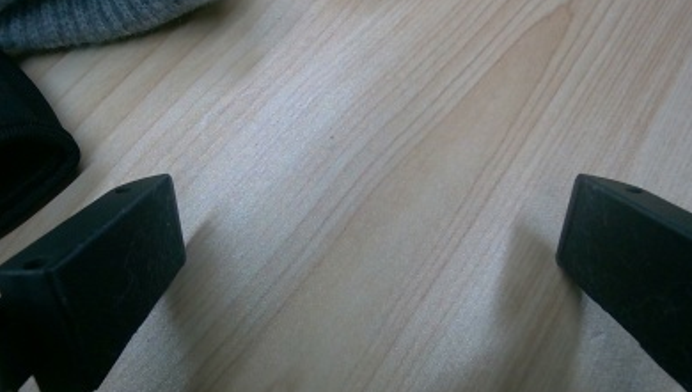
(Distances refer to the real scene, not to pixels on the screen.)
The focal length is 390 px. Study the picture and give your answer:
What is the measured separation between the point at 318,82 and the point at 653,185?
0.097 meters

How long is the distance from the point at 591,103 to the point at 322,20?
8.7 cm

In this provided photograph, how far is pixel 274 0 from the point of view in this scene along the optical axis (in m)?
0.128

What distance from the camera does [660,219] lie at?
62mm

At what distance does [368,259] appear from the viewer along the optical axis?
0.094m

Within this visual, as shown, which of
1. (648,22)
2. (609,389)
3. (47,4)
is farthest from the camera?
(648,22)

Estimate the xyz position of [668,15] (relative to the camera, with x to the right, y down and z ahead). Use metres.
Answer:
(0.109, -0.061, 0.130)

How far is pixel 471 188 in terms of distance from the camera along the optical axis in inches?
4.02

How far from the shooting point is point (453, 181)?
10.3 cm

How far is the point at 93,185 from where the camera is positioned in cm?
10.0

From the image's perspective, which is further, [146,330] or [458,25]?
[458,25]

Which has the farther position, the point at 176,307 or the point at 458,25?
the point at 458,25

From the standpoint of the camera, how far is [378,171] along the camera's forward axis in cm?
10.3

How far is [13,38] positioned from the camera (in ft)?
0.349

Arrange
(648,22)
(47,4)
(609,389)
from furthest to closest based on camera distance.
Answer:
(648,22) > (47,4) > (609,389)

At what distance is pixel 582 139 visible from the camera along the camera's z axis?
10.9cm

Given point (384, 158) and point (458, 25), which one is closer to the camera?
point (384, 158)

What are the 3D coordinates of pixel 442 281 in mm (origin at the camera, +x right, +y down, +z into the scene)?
(23, 20, 92)

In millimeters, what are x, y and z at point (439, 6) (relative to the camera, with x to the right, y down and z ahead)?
(31, -64, 129)

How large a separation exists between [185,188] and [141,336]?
3.7 centimetres

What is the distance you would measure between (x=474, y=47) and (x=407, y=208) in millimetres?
61

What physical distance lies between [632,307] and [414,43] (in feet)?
0.301

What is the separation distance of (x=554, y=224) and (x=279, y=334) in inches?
2.90
